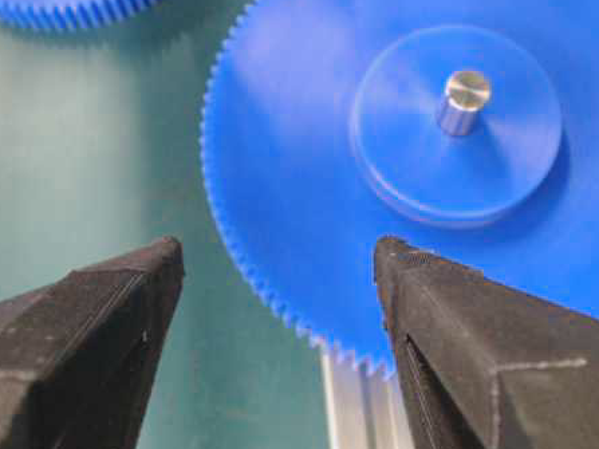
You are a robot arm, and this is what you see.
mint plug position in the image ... can't see any mint plug
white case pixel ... no white case in view
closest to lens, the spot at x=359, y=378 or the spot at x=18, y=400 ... the spot at x=18, y=400
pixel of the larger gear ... x=450, y=134
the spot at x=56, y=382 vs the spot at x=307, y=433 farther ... the spot at x=307, y=433
